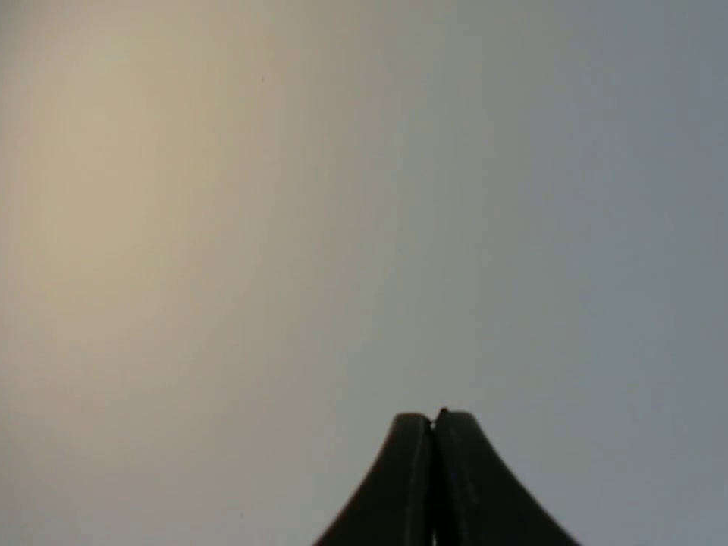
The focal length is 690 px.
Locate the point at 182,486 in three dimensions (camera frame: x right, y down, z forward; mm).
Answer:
(-194, 229, 750)

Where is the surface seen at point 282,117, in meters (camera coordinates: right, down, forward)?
(-0.081, -0.156, 0.698)

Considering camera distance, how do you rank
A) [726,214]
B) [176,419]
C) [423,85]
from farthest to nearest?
[176,419]
[423,85]
[726,214]

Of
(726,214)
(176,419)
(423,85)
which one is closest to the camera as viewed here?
(726,214)

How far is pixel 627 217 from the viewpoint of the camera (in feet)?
1.922

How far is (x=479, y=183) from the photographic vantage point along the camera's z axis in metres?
0.631

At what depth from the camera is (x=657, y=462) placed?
0.573 m

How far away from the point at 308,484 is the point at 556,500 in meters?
0.247

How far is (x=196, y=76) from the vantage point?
729 mm

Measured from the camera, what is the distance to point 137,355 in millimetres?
767

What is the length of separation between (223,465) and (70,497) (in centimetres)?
20.1

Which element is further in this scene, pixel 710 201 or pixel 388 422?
pixel 388 422

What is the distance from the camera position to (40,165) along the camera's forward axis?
0.799m

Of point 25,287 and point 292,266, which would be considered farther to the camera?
point 25,287

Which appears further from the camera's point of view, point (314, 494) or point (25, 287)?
point (25, 287)

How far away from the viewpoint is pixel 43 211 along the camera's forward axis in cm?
80.1

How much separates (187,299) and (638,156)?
1.542 feet

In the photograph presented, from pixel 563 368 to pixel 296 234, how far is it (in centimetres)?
29.2

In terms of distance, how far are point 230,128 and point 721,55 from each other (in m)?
0.463

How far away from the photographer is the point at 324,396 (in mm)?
691

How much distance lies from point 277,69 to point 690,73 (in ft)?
1.262

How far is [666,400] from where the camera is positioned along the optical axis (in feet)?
1.877

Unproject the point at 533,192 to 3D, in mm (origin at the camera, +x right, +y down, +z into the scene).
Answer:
(153, -73, 614)
